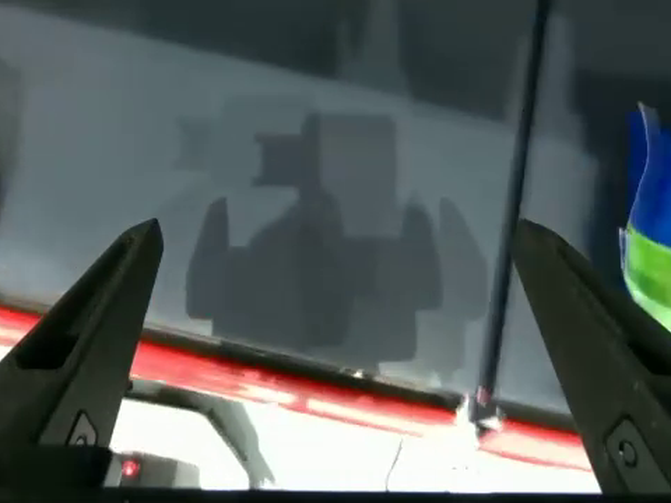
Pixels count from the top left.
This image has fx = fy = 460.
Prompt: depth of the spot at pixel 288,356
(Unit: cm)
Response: About 20 centimeters

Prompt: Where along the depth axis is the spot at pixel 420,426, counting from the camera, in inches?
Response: About 8 inches

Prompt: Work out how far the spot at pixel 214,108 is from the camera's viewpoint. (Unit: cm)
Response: About 21 centimeters

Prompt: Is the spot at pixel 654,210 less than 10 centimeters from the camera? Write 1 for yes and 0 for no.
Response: 0

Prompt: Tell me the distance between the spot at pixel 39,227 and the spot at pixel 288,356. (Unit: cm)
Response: About 13 centimeters

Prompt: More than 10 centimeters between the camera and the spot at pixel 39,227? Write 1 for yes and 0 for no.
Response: 1

